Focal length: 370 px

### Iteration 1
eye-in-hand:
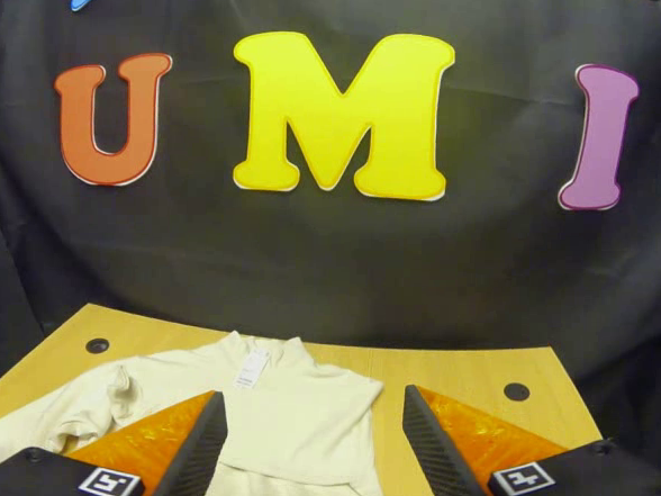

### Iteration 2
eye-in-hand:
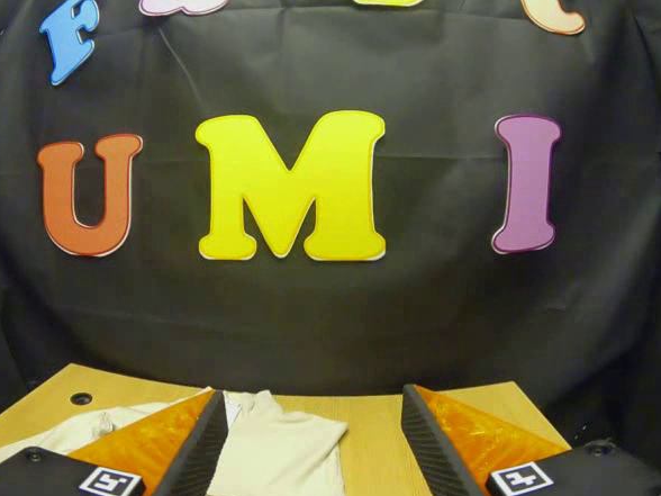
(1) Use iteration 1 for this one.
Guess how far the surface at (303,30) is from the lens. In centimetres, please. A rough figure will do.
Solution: It's 54 cm away.
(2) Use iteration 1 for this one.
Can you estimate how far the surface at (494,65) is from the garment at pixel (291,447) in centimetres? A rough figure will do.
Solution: ~80 cm
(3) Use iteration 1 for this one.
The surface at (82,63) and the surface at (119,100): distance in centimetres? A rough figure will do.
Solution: About 17 cm apart.
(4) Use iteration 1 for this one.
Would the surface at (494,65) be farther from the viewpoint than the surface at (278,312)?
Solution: No
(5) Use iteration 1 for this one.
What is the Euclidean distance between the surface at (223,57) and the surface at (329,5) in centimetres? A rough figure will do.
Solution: It's about 23 cm.
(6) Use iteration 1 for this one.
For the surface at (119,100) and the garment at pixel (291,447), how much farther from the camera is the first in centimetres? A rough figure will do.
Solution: It's 14 cm deeper.
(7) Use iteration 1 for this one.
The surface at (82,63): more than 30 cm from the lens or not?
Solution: Yes
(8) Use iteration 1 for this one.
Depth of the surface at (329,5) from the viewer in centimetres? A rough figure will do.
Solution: About 52 cm.
